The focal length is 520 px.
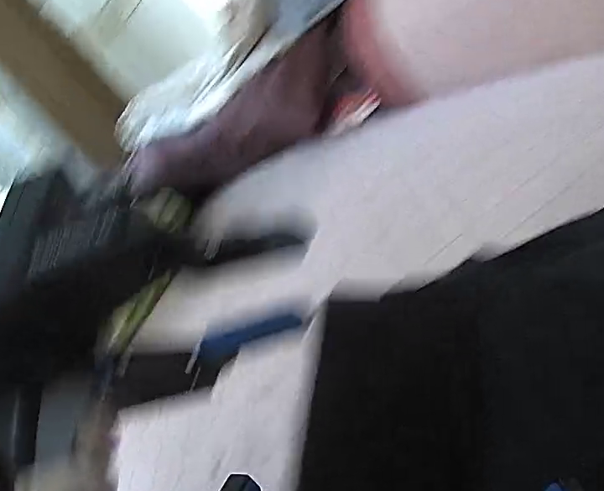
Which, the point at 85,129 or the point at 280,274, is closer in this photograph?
the point at 280,274

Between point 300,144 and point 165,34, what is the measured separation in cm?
74.2

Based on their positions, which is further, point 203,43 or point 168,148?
point 203,43

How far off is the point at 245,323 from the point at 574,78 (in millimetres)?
387

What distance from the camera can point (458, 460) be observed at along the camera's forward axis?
0.17 meters

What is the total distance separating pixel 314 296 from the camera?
41.8 cm

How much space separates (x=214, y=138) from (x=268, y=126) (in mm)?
107

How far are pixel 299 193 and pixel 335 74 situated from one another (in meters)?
0.22

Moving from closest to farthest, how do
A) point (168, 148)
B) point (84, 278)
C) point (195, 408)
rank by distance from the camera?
point (84, 278)
point (195, 408)
point (168, 148)

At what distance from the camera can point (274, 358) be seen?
385 mm

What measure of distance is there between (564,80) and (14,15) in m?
1.44

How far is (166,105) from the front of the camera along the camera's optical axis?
869mm

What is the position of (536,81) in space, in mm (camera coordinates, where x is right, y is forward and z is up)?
(228, 472, 177)

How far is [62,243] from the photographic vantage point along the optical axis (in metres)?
0.17

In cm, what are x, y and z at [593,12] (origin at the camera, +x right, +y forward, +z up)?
(28.8, 44.6, 26.5)

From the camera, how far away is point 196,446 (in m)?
0.36

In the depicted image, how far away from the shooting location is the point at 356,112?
0.71 meters

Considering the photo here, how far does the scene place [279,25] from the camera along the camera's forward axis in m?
0.73

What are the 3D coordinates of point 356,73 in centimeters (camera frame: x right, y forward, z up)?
(7.1, 72.1, 25.2)

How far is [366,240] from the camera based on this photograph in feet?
1.42

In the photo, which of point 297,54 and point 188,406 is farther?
point 297,54

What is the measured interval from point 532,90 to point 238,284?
363 millimetres

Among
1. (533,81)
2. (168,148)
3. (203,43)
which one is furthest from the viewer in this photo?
(203,43)
